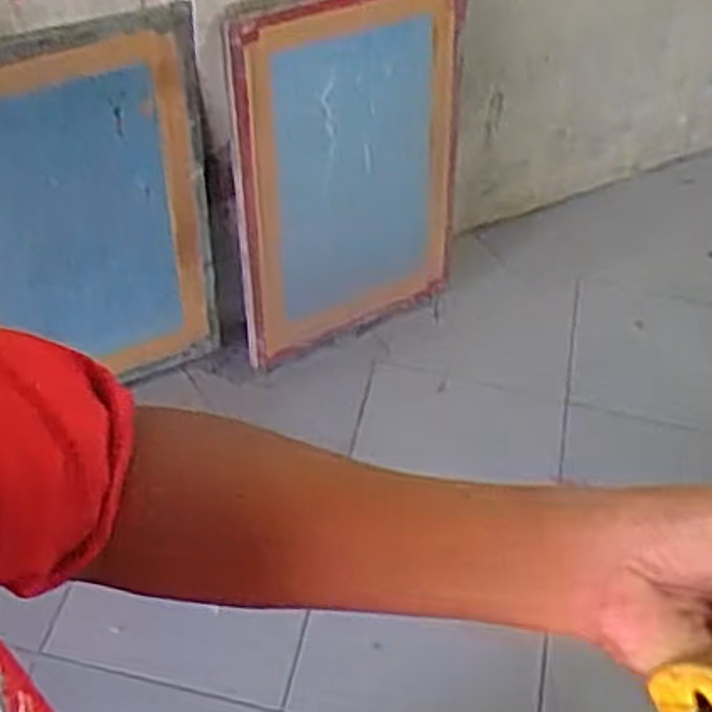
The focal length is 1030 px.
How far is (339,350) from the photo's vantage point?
6.979 feet

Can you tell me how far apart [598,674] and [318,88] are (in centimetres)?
115.5

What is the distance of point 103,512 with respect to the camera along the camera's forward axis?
0.42 meters

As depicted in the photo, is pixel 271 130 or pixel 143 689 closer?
pixel 143 689

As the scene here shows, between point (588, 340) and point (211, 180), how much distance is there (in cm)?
95.9

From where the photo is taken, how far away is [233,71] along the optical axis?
162.8 cm

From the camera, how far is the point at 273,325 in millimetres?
1994

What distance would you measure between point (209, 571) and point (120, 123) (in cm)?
128.4

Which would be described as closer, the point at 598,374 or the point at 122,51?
the point at 122,51

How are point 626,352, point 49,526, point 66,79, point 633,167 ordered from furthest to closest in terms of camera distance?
point 633,167, point 626,352, point 66,79, point 49,526

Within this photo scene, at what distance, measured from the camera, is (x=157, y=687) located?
1558 millimetres

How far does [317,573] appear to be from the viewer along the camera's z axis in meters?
0.44

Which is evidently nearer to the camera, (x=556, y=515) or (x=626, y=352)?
(x=556, y=515)

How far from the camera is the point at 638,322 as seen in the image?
2.28 m

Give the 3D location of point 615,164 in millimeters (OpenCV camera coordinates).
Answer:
(629, -465, 2544)

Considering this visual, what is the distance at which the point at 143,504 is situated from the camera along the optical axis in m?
0.46

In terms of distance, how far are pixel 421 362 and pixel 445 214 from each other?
0.33m

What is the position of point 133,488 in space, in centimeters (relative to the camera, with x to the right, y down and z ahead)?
(-10.0, 6.0, 45.8)

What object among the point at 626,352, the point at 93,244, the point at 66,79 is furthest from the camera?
the point at 626,352

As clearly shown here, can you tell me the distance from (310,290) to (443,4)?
56.5cm

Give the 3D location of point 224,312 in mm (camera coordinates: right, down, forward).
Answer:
(-243, -81, 1903)

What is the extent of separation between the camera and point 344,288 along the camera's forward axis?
2.04 meters

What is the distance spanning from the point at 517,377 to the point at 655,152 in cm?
82.2
